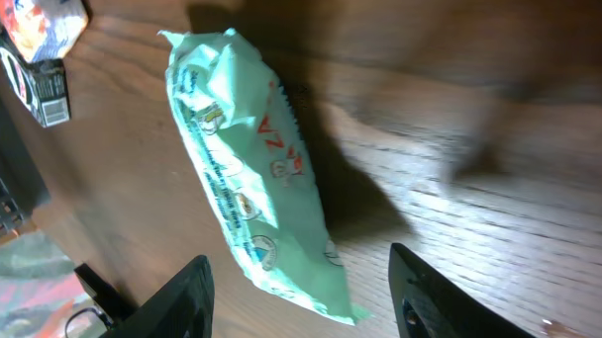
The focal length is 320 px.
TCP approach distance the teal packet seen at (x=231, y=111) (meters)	0.018
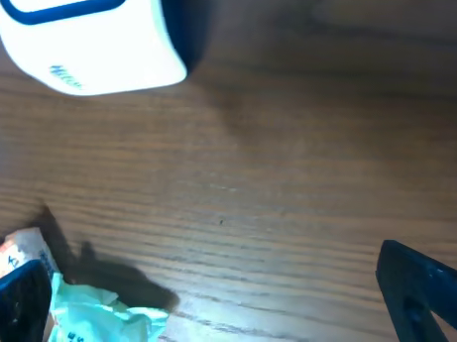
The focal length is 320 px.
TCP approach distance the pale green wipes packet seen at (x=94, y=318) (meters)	0.060
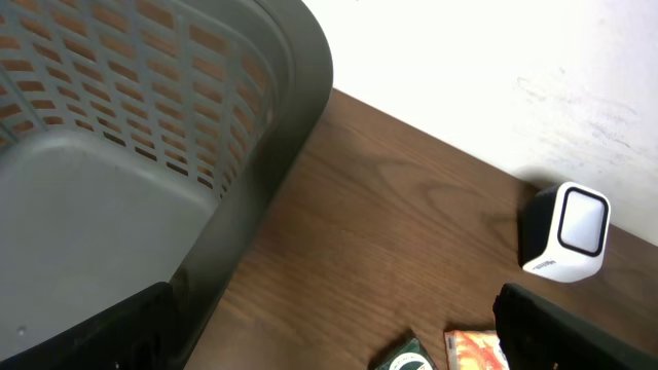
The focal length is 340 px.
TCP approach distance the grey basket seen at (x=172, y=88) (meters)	0.188
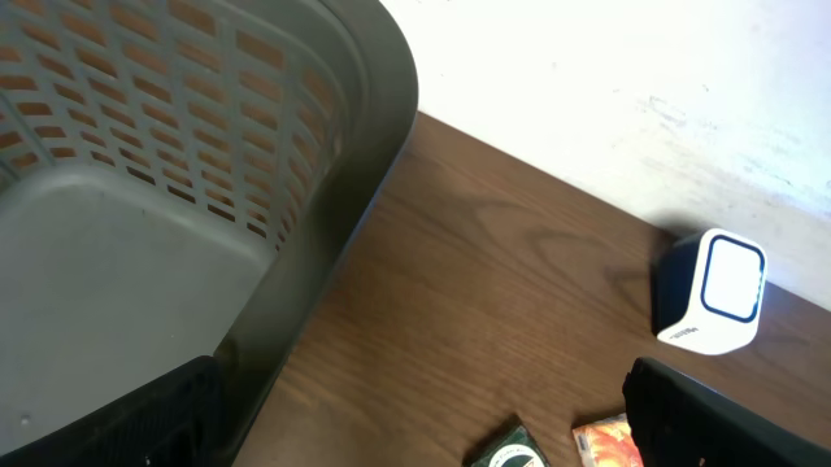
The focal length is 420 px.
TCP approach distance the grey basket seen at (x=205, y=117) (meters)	0.191
